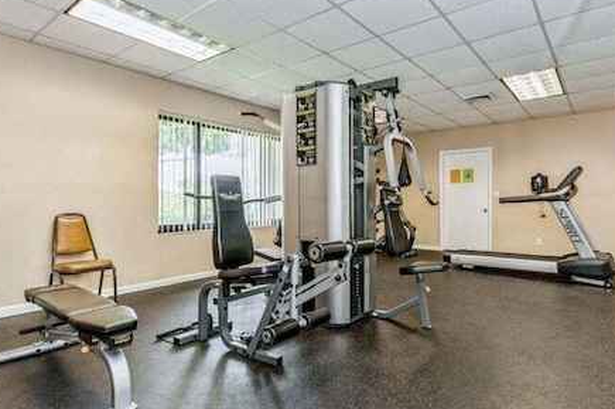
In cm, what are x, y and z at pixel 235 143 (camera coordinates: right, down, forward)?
(-104, -90, 578)

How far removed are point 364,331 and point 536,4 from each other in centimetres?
292

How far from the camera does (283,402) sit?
1.99 metres

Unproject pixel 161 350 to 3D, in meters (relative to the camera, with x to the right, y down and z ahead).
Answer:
(-1.03, 1.05, 2.81)

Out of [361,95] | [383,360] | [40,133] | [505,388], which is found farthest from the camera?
[40,133]

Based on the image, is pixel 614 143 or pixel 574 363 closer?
pixel 574 363

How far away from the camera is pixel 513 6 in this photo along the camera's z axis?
287cm

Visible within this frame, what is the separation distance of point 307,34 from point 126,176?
268cm

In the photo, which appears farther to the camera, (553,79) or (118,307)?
(553,79)

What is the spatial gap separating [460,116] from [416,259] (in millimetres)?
2649

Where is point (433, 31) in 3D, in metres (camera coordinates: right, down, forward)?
(1.15, -1.55, 3.36)

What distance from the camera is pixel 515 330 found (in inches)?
118

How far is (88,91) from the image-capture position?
4.34 m

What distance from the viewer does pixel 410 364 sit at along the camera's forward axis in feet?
7.90

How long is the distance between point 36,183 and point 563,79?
6030mm

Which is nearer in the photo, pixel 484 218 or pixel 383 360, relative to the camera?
pixel 383 360

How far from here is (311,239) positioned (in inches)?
132

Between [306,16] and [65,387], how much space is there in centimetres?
308

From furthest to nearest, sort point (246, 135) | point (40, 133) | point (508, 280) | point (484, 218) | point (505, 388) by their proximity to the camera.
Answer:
point (484, 218)
point (246, 135)
point (508, 280)
point (40, 133)
point (505, 388)

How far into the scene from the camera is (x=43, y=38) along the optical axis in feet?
12.6

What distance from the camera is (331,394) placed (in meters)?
2.06

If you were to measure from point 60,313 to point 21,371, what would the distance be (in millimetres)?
630

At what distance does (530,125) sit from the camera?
6.54 m
